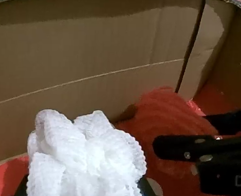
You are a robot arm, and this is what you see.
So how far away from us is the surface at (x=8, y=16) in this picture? That's 9.0 centimeters.
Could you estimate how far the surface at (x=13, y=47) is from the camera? 10.3 centimeters from the camera.
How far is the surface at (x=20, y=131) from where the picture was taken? I'd say 14.7 centimeters.
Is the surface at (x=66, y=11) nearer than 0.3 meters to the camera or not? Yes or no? Yes
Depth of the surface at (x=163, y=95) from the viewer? Looks like 19.4 centimeters.
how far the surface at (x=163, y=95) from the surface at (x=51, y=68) Approximately 10.9 centimeters.
